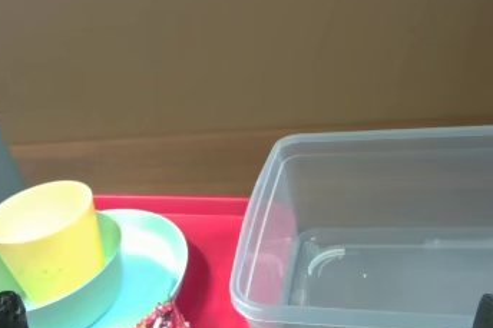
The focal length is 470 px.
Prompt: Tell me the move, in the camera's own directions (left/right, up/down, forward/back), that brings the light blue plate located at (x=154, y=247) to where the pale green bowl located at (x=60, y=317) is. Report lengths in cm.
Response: Left 4.5 cm, then down 2.8 cm, then back 9.0 cm

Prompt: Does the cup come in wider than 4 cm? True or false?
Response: True

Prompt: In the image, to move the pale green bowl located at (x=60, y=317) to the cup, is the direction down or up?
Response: Up

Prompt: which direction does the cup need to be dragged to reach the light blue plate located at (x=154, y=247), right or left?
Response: Right

